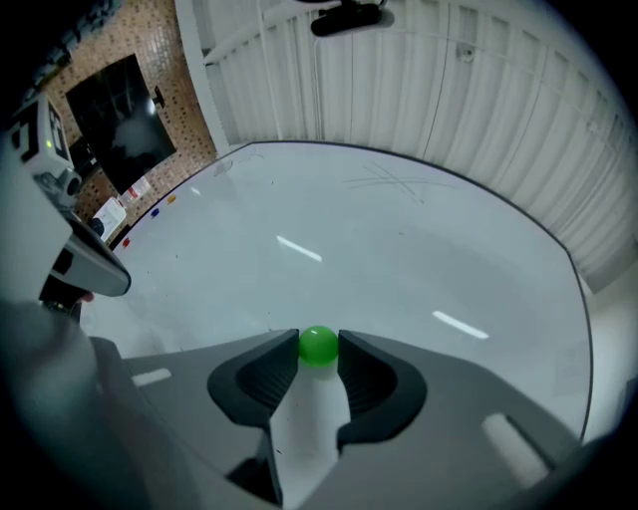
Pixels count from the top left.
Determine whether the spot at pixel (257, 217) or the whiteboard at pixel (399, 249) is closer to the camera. whiteboard at pixel (399, 249)
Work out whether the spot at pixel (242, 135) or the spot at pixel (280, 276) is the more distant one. spot at pixel (242, 135)
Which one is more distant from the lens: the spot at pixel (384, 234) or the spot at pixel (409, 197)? spot at pixel (409, 197)
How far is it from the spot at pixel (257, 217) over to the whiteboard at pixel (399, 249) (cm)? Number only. 19.7
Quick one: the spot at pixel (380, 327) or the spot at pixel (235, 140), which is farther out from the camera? spot at pixel (235, 140)
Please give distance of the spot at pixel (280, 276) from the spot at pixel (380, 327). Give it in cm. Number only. 10.5
